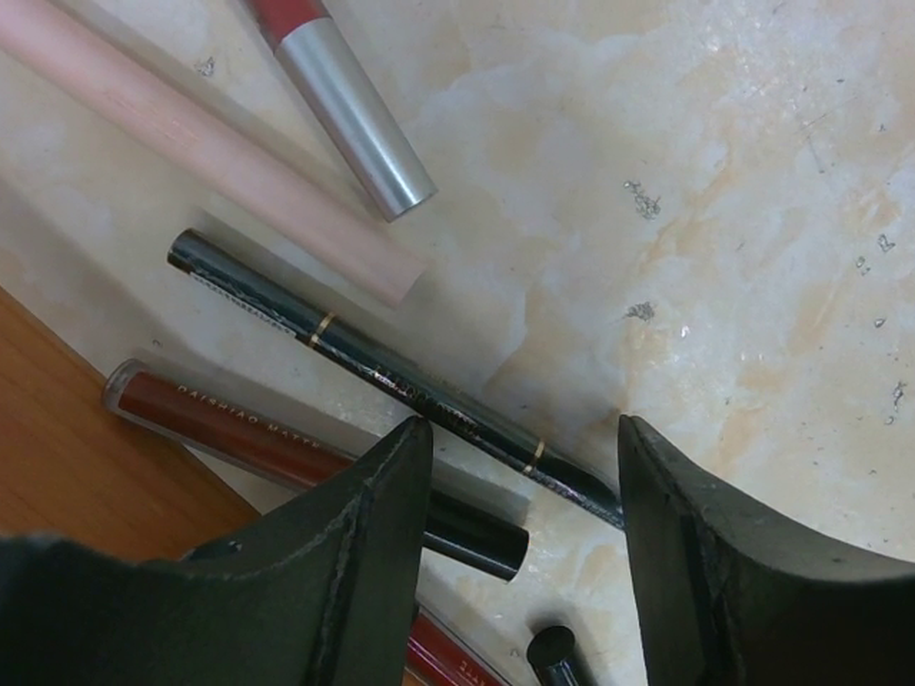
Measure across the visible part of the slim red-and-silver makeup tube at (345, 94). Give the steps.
Actual size: about 1.3 cm
Endpoints: (315, 113), (369, 80)
Size in the image = sqrt((369 - 315)^2 + (113 - 80)^2) = 63 px
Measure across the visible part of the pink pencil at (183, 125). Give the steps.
Actual size: about 1.3 cm
Endpoints: (163, 155), (197, 105)
Size in the image = sqrt((197 - 163)^2 + (155 - 105)^2) = 60 px
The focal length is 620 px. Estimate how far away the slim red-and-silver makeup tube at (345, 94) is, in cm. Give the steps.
Distance from the camera = focal length * actual size / size in the image = 620 * 1.3 / 63 = 12.8 cm
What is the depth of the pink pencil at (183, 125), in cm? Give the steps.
Distance from the camera = focal length * actual size / size in the image = 620 * 1.3 / 60 = 13.4 cm
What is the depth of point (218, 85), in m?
0.131
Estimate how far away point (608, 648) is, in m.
0.173
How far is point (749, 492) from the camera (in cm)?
16.0
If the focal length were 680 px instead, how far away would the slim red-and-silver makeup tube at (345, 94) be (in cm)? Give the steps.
Distance from the camera = focal length * actual size / size in the image = 680 * 1.3 / 63 = 14.0 cm
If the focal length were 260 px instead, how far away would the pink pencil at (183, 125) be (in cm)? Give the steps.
Distance from the camera = focal length * actual size / size in the image = 260 * 1.3 / 60 = 5.6 cm
